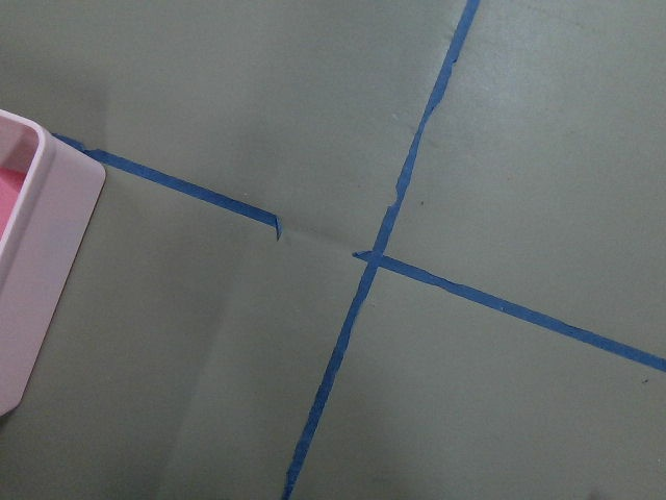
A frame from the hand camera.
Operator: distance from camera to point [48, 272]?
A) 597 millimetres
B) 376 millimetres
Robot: B
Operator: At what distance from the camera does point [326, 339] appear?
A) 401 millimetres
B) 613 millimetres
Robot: A
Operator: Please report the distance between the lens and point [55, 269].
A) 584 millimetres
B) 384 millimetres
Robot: B
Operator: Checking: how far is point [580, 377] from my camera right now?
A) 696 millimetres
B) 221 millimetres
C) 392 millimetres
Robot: C
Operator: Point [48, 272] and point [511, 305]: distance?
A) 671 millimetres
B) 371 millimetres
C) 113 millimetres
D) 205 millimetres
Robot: B
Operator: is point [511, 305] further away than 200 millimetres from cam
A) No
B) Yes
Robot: B
